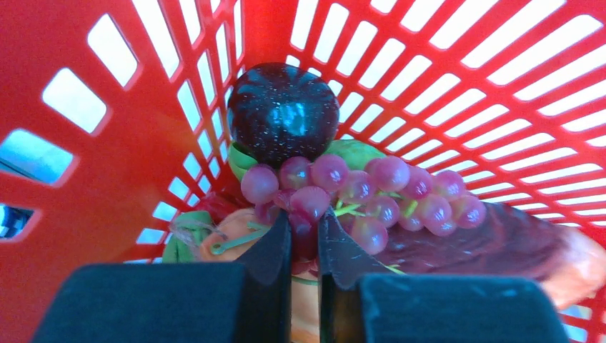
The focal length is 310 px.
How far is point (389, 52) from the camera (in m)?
0.152
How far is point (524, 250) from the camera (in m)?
0.199
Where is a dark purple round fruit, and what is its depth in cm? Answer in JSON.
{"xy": [283, 105], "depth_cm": 15.9}
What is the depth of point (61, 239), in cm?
9.0
